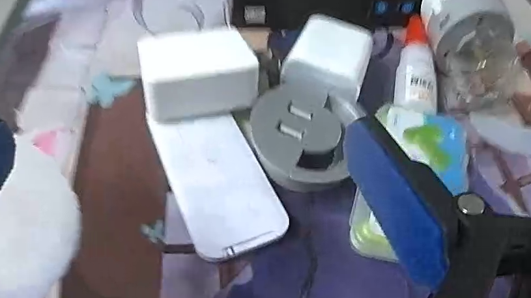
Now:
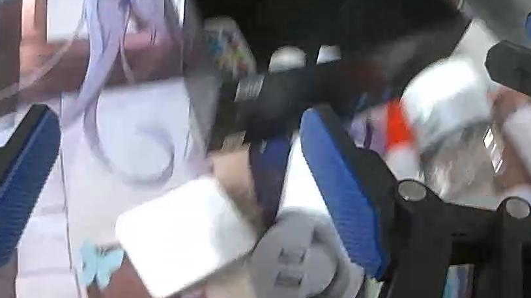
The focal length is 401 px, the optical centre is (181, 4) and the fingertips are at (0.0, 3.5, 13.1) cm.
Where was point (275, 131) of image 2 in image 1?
[293, 24]
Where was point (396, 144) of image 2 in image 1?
[412, 42]
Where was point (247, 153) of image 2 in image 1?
[267, 35]
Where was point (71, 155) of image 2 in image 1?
[115, 16]
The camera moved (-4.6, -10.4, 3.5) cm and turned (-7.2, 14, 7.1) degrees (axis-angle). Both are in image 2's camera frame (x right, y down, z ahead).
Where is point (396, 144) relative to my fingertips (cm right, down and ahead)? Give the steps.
Match in image 1: (412, 42)
Lens distortion: too large to triangulate
Estimated depth ≈ 20.5 cm
Right of the camera ≈ 12.9 cm
Down from the camera ≈ 8.4 cm
Offset = (right, down, depth) − fingertips = (12.9, 8.4, 20.5) − (0.0, 3.5, 13.1) = (12.9, 4.9, 7.4) cm
Between the fingers? no
